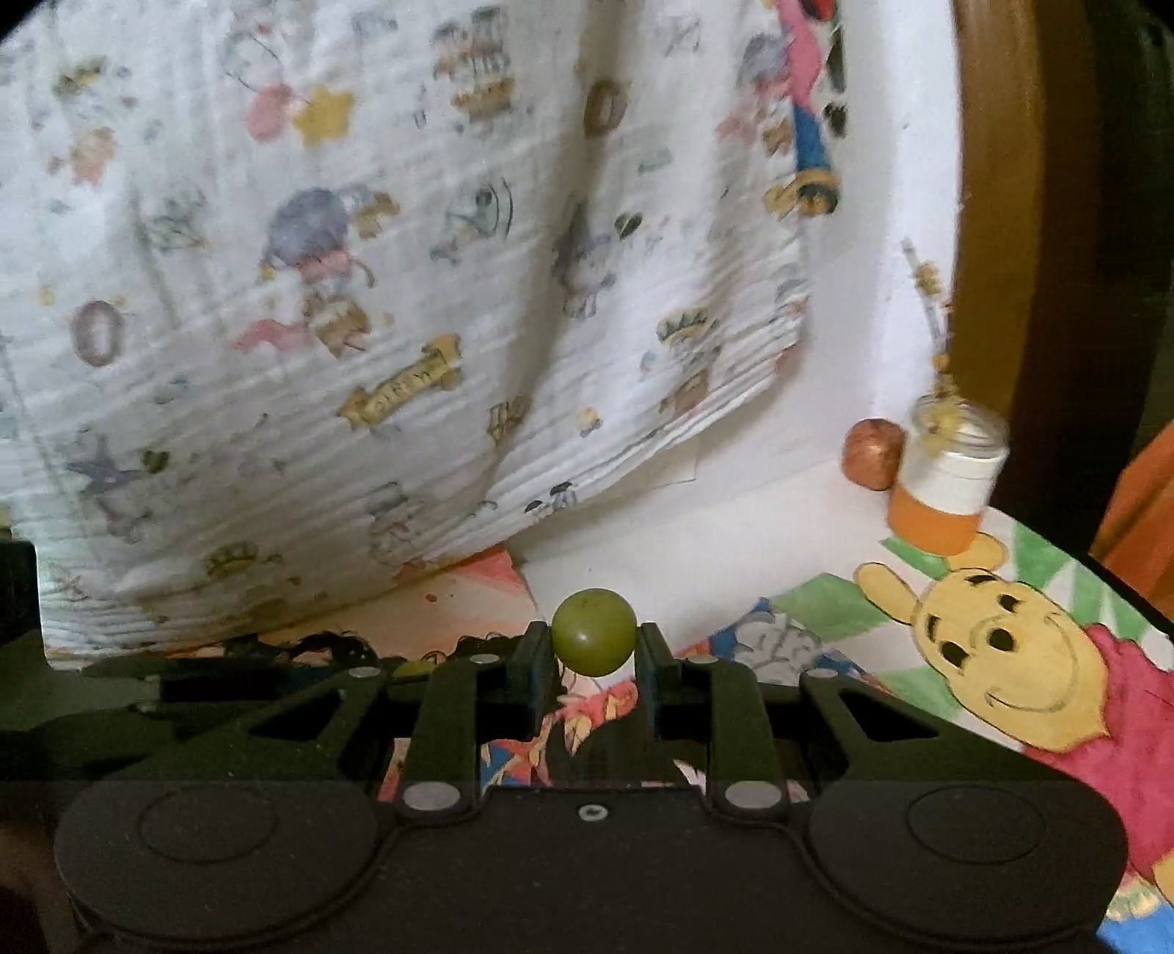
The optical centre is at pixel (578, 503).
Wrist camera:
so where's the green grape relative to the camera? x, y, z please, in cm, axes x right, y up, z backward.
(0.0, -3.1, -14.0)
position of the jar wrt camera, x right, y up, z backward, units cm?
(25.2, 1.3, -33.7)
